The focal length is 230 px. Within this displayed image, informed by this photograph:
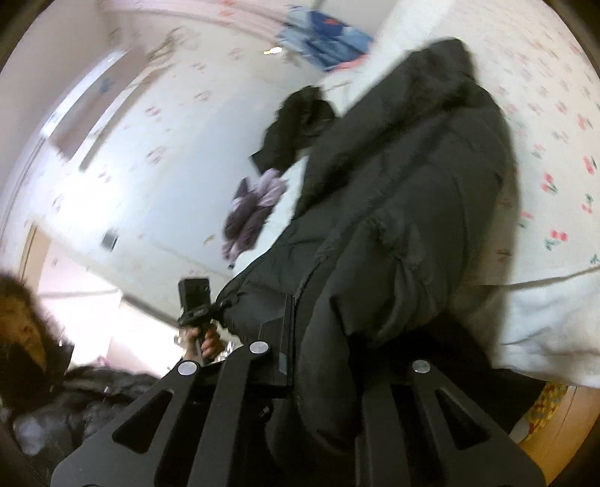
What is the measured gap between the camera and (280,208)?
2.908ft

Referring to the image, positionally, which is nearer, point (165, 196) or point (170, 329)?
point (165, 196)

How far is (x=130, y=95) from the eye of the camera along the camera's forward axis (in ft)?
3.337

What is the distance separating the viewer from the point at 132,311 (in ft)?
9.930

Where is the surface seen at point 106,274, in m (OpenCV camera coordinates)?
(-1.022, 0.164, 0.903)

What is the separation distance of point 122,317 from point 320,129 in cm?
409.5

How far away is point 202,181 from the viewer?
1.158 metres

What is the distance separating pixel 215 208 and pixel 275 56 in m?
1.110

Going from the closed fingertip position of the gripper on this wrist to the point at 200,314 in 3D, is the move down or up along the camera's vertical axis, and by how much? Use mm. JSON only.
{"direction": "down", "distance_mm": 104}

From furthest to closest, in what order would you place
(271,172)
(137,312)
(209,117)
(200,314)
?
1. (137,312)
2. (209,117)
3. (271,172)
4. (200,314)

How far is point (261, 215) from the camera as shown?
900mm

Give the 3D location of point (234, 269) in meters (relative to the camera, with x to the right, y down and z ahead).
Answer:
(-0.272, 0.112, 0.971)

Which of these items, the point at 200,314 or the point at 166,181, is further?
the point at 166,181

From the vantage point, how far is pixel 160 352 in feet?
9.926

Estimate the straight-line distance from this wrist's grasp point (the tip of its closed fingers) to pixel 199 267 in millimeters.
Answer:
1091

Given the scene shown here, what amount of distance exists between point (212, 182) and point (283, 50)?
991 millimetres

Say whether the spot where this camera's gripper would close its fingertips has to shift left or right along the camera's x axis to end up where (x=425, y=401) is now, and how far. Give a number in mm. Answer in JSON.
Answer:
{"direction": "right", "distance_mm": 42}

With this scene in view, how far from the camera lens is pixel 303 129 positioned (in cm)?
100.0

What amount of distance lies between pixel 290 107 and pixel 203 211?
68.8 centimetres

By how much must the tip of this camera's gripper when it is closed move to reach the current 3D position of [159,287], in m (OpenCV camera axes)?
(-0.701, 0.189, 0.875)

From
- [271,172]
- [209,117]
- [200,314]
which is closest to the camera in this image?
[200,314]

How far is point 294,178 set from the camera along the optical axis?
3.013ft

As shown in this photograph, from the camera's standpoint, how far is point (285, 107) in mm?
923

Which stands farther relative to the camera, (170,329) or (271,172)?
(170,329)

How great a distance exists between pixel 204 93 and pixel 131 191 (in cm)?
81.1

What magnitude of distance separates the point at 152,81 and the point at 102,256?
1240 millimetres

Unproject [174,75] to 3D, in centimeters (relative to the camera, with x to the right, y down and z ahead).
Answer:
(-87.7, -120.2, 113.6)
